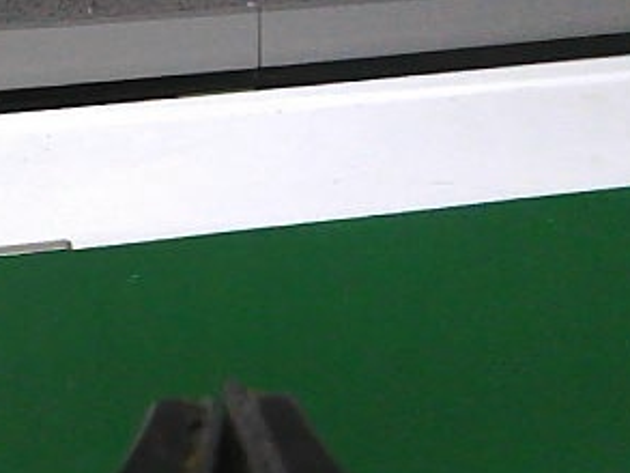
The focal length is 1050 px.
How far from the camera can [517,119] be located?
577mm

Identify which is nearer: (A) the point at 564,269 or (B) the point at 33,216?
(A) the point at 564,269

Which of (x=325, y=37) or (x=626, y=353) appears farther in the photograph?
(x=325, y=37)

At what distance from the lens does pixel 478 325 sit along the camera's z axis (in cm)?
38.3

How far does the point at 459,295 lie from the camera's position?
1.287 ft

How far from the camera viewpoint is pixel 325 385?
1.186 feet

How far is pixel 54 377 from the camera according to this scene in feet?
1.179

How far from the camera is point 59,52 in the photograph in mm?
557

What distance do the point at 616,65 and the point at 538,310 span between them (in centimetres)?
27.1

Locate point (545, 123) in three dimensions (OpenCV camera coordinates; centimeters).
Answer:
(12.1, -6.0, 57.5)

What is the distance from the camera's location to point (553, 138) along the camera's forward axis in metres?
0.566

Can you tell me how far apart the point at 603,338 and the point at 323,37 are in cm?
26.7

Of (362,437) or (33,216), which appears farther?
(33,216)

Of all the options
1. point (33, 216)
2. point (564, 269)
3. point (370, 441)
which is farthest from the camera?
point (33, 216)

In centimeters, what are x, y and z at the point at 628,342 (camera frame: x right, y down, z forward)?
(10.8, 3.7, 37.9)

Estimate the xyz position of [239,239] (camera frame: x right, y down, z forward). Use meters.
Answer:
(-0.029, 0.001, 0.410)

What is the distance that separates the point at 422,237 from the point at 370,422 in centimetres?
9.0

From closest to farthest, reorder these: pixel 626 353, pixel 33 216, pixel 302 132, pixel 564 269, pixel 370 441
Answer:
pixel 370 441 → pixel 626 353 → pixel 564 269 → pixel 33 216 → pixel 302 132

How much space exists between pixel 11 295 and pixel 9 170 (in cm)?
16.9

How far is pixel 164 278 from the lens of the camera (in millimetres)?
394

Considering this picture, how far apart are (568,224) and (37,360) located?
8.21 inches

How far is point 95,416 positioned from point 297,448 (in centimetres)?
26.0

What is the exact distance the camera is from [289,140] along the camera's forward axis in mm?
561
